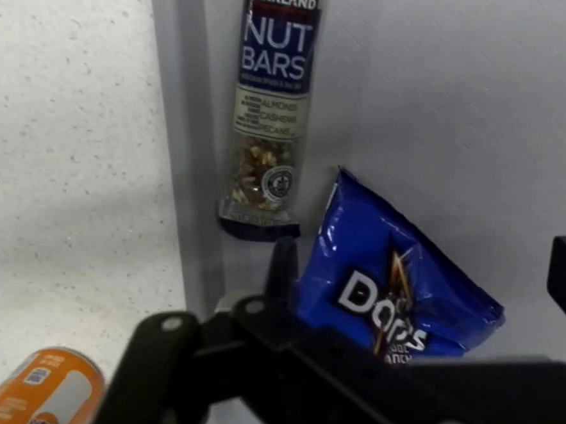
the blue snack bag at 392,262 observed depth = 229 millimetres
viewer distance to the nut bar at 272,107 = 228 millimetres
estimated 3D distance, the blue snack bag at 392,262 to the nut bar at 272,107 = 96 millimetres
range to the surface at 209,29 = 237 millimetres
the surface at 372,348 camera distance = 236 millimetres
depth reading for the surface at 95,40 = 252 millimetres
